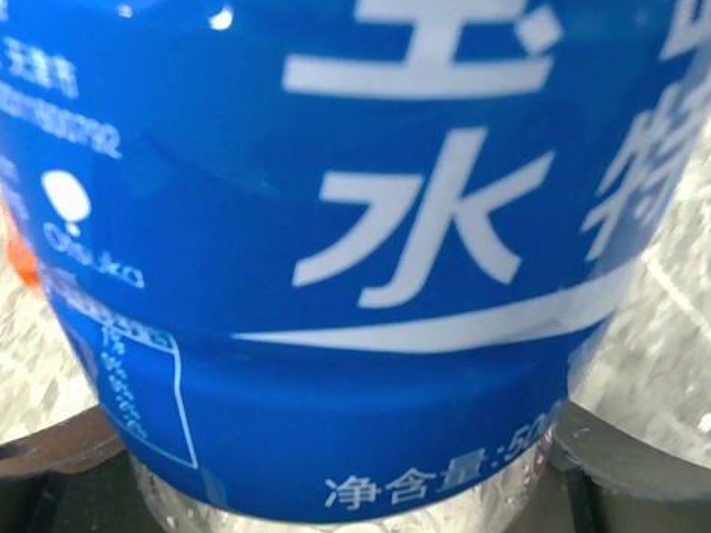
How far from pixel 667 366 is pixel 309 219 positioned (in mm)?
266

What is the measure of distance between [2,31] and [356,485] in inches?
2.05

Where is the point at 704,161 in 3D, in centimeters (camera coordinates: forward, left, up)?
(29.9, -18.1, 5.5)

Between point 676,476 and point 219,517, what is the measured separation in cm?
5.5

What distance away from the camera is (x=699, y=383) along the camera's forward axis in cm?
25.5

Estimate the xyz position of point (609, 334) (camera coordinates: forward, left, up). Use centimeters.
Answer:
(28.0, -12.3, -3.3)

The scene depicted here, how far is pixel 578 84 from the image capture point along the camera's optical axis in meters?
0.044

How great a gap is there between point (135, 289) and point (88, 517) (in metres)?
0.035

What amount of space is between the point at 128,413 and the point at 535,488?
2.16 inches

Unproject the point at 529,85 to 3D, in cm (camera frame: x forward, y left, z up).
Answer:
(4.3, -1.3, 1.3)

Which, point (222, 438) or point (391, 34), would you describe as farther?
point (222, 438)

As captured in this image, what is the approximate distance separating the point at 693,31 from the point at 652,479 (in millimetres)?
49

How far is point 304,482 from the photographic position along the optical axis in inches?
2.50

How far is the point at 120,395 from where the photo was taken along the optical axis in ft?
0.218

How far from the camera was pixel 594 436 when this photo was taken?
0.085 meters

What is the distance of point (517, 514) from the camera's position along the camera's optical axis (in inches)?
3.41

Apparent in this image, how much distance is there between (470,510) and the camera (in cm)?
7.5

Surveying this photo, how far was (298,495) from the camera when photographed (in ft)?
0.214

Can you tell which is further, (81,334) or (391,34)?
(81,334)

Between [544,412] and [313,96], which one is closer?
[313,96]

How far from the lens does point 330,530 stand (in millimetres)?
70
